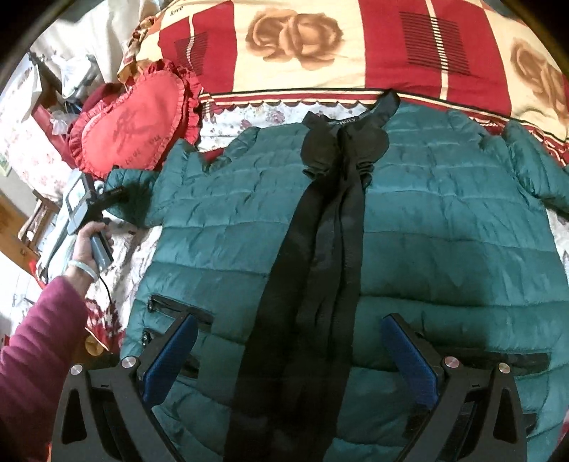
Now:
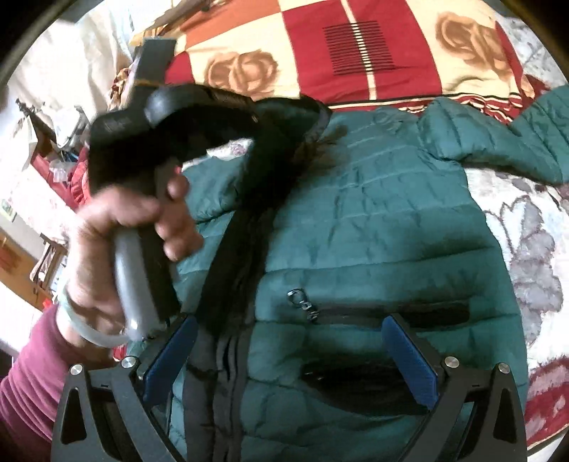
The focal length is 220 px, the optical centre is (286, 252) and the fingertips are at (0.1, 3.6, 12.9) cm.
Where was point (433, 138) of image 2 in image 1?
[526, 170]
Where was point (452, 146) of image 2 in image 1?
[542, 185]
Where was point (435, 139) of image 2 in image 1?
[528, 172]
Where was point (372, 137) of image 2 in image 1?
[452, 142]
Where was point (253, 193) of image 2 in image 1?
[330, 173]
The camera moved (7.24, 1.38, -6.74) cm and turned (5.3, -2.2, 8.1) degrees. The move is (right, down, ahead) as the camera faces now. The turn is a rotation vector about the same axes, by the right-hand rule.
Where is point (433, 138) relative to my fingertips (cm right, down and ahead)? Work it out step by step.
Same point in image 1: (526, 170)
Lens distortion: too large to triangulate
Depth ~ 16.7 cm
Right of the camera ~ 15.2 cm
Down from the camera ~ -11.8 cm
From the fingertips = (right, down, depth) - fingertips = (15.2, -11.8, 16.7) - (0.1, 3.6, 12.9) = (15.1, -15.4, 3.8) cm
Would closing now pinch that exact spot? no
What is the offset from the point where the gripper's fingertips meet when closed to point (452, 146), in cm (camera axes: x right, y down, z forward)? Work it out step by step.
Same point in image 1: (542, 185)
Lens distortion: too large to triangulate
Depth ~ 15.1 cm
Right of the camera ~ 16.3 cm
Down from the camera ~ -10.4 cm
From the fingertips = (right, down, depth) - fingertips = (16.3, -10.4, 15.1) - (0.1, 3.6, 12.9) = (16.2, -14.0, 2.2) cm
Would closing now pinch that exact spot? no
